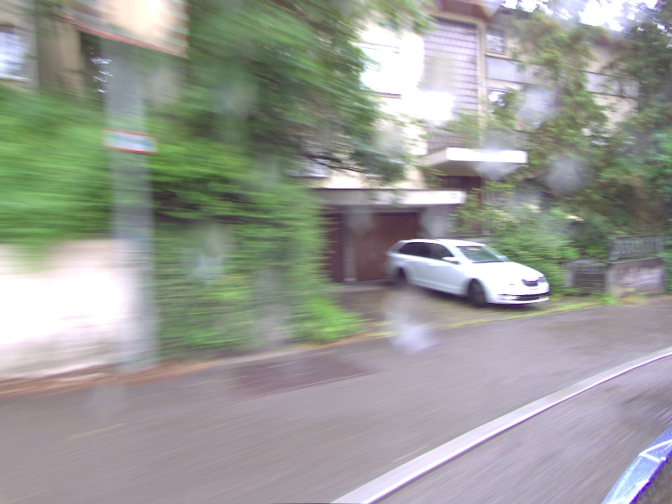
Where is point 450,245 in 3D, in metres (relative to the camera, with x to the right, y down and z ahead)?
(2.89, -0.16, 10.66)

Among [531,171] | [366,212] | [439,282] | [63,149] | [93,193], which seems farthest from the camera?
[531,171]

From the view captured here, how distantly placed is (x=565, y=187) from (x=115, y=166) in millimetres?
16666

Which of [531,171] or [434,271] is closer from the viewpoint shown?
[434,271]

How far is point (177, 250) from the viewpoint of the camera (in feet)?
16.0

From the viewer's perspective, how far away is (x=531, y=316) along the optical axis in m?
8.72

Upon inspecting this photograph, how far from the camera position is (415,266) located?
1159cm

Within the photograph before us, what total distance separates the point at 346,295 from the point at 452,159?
6148 millimetres

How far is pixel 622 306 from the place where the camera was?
1034 cm

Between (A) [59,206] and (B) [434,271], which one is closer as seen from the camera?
(A) [59,206]

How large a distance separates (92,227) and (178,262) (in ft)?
3.30

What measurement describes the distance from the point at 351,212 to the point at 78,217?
1024 cm

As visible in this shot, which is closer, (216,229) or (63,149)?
(63,149)

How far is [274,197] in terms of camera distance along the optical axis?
5417 mm

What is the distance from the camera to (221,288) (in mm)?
5069

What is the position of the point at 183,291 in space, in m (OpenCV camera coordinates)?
(-1.80, 0.44, 4.84)

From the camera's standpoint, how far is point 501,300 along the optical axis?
942 cm

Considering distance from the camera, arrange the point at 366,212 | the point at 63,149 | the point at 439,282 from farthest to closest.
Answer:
the point at 366,212
the point at 439,282
the point at 63,149

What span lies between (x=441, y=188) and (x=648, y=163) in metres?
7.63

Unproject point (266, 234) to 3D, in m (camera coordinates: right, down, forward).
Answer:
(-0.88, -0.21, 5.28)

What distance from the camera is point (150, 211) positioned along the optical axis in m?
5.11

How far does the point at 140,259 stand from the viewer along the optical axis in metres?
4.72

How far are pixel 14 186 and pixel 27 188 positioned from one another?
156mm
